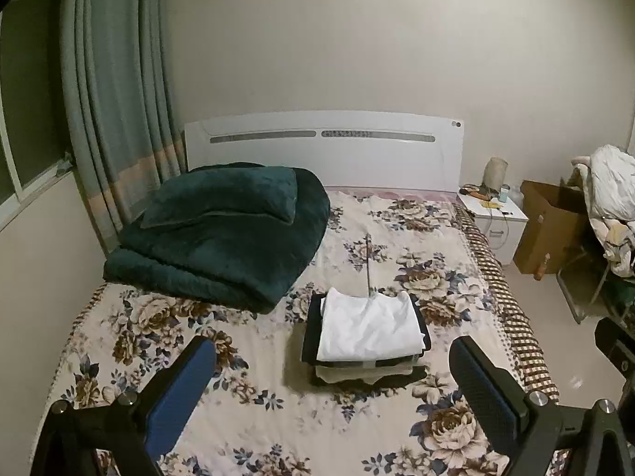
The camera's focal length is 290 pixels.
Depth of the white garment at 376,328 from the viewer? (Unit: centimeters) Approx. 64 centimeters.
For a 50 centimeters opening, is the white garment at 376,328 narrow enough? Yep.
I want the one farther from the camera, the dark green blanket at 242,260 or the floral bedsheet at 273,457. The dark green blanket.
